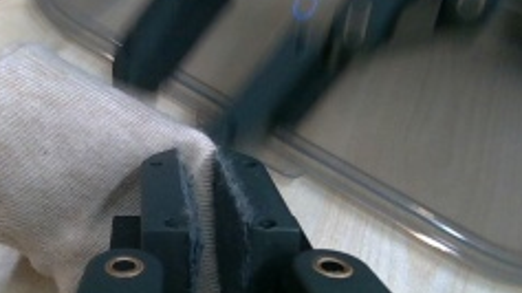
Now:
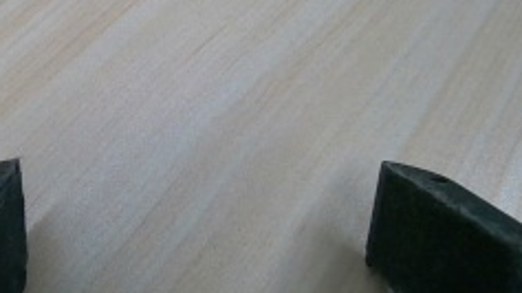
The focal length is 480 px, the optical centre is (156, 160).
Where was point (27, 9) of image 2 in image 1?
out of view
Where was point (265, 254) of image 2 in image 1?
out of view
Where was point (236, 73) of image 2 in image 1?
out of view
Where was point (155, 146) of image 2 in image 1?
out of view
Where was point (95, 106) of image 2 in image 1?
out of view
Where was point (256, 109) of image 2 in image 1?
out of view
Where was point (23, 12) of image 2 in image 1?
out of view
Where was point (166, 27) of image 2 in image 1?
out of view
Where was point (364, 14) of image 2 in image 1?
out of view
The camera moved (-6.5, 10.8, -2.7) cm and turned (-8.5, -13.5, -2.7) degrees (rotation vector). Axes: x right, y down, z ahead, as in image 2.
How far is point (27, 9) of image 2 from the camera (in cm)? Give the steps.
Match in image 1: out of view, so can't triangulate
Estimated depth ≈ 13.9 cm
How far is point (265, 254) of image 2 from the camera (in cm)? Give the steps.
Match in image 1: out of view, so can't triangulate
Estimated depth ≈ 10.6 cm
